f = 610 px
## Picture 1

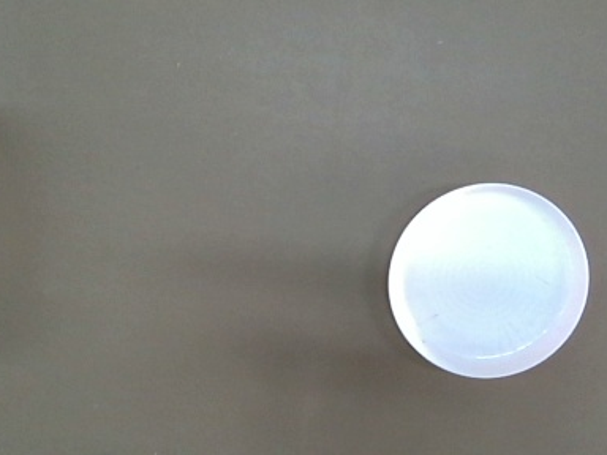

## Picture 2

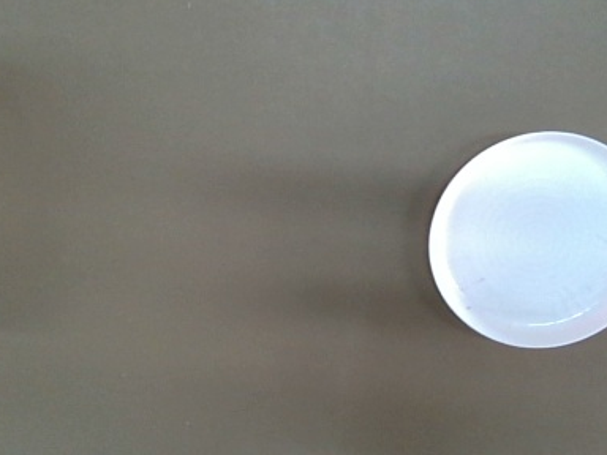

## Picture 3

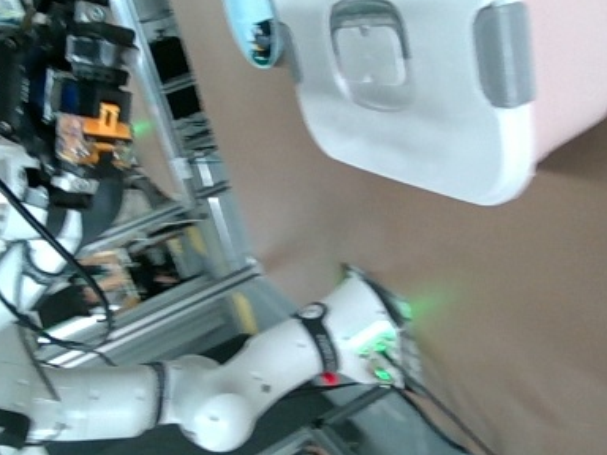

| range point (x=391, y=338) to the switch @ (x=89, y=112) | 75.3 cm |
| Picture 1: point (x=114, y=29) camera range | 58.4 cm |
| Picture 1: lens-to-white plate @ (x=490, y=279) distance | 56.6 cm |
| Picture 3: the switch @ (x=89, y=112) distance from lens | 44.1 cm |
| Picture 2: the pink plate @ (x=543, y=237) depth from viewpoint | 50.2 cm |
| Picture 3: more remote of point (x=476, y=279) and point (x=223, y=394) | point (x=223, y=394) |
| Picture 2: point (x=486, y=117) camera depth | 49.7 cm |
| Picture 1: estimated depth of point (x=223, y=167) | 58.9 cm |
